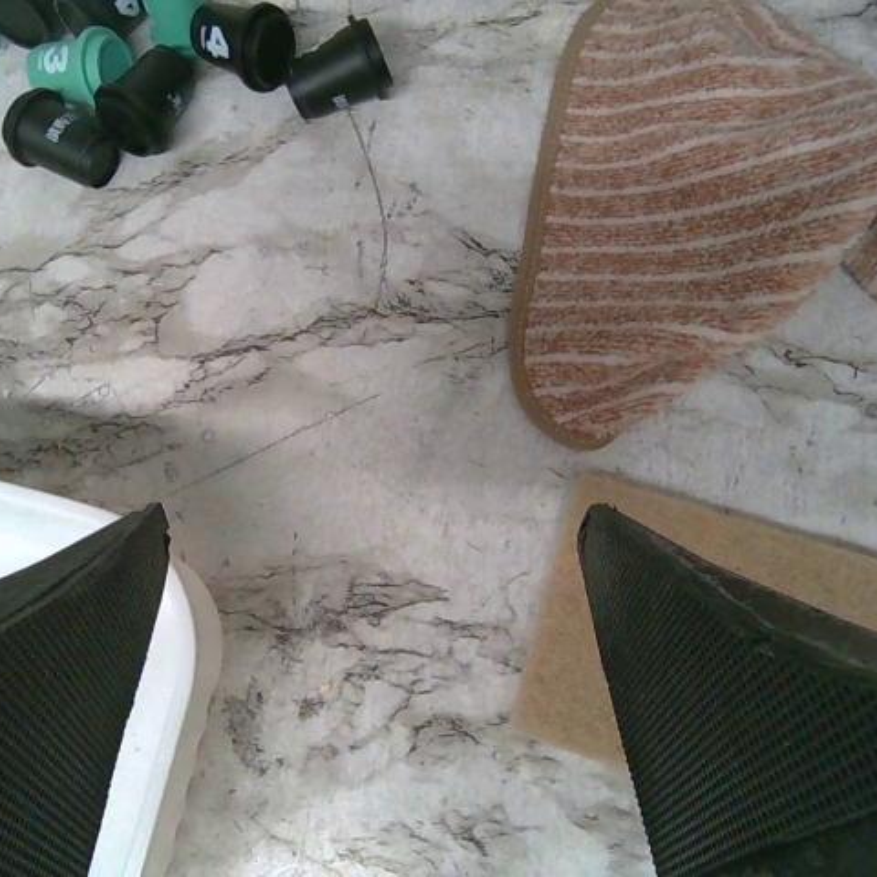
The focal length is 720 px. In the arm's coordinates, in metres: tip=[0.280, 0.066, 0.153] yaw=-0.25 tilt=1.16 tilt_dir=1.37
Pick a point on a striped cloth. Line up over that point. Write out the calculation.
Striped cloth: at (722, 163)
Spot straight below the gripper: (412, 585)
Error right in the image ≈ 0.120 m
Error up in the image ≈ 0.148 m
Image right, in the arm's axes = (cos(yaw), sin(yaw)) = (cos(-0.25), sin(-0.25)) = (0.969, -0.247)
Image up, in the arm's axes = (-sin(yaw), cos(yaw)) = (0.247, 0.969)
Move = error right · image right + error up · image up = 0.120 · (0.969, -0.247) + 0.148 · (0.247, 0.969) = (0.153, 0.114) m
Target = tip + move = (0.280, 0.066) + (0.153, 0.114) = (0.433, 0.180) m
Distance to move = √(0.153² + 0.114²) = 0.191 m
Lined up already (within 0.02 m)? 0.191 ≥ 0.02, so no
